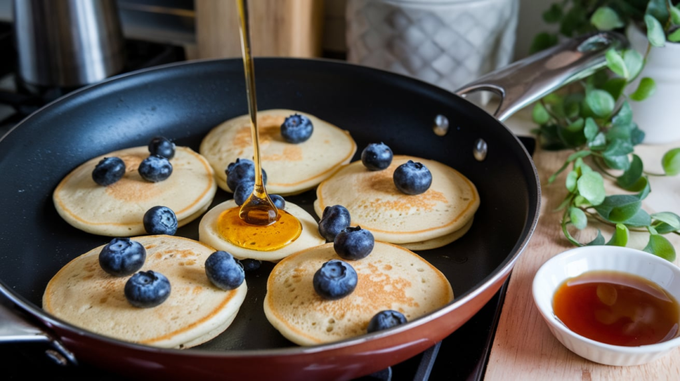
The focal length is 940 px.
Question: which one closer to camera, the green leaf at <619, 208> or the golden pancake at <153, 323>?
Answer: golden pancake

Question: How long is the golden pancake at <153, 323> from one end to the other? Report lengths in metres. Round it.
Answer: 0.08

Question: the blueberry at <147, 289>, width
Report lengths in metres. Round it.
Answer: 0.02

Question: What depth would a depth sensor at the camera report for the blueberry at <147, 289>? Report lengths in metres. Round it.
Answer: 0.38

